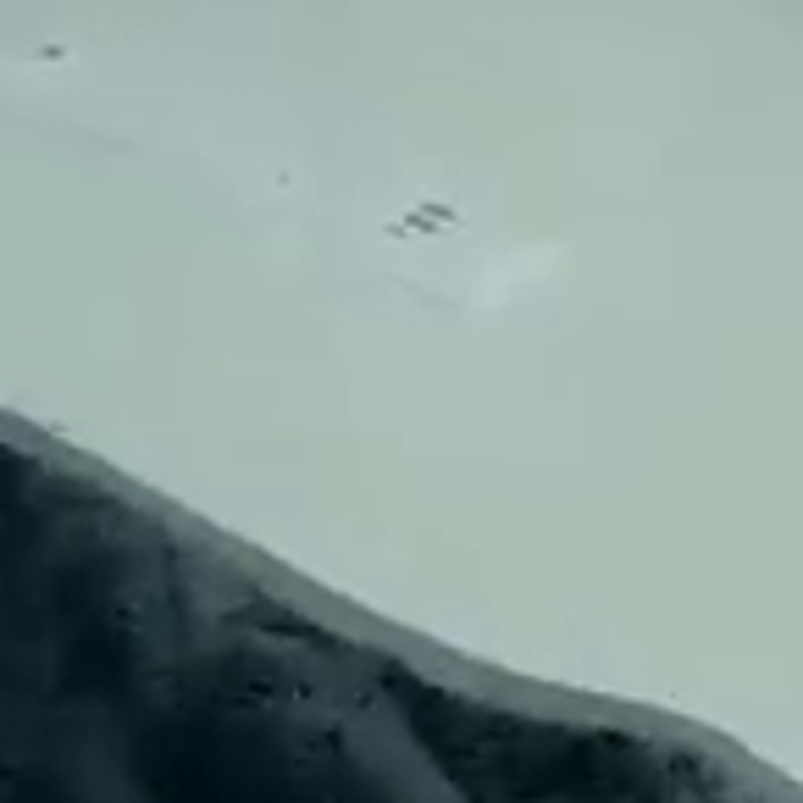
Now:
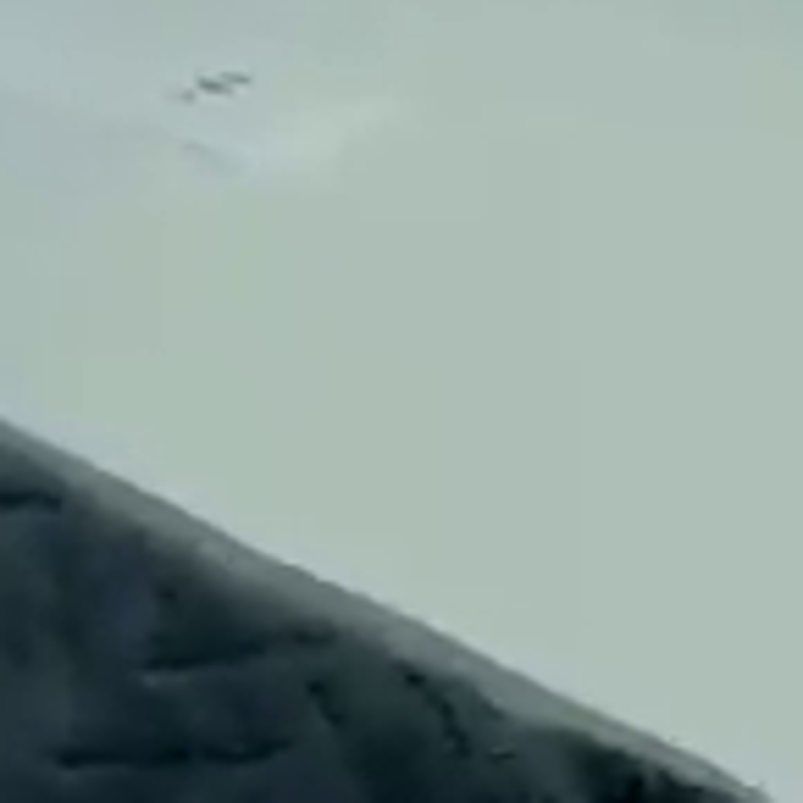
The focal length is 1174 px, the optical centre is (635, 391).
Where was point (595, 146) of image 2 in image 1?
[766, 279]
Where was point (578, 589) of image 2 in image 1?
[791, 694]
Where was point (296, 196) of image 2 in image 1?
[518, 326]
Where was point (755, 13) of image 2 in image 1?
out of view
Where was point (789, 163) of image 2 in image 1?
out of view
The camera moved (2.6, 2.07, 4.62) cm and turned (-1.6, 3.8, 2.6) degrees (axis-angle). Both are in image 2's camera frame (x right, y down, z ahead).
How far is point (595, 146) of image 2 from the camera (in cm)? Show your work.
Same point in image 1: (766, 279)
Lens distortion: small
Corrected for the turn = (766, 279) rotated by (1.6, -3.8, -2.6) degrees = (682, 242)
Shift in y = 242 - 146 = 96 px
Pixels from centre = 242 - 391 = -149 px
Depth = (focal length * move down - pixels from centre * move ahead) / shift = (1174 * 2.07 - (-149) * 4.62) / 96 = (2430.18 - (-688.38)) / 96 = 3118.56 / 96 = 32.5 cm
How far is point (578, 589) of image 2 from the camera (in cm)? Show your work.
Same point in image 1: (791, 694)
Lens distortion: too large to triangulate
Depth: about 17.2 cm
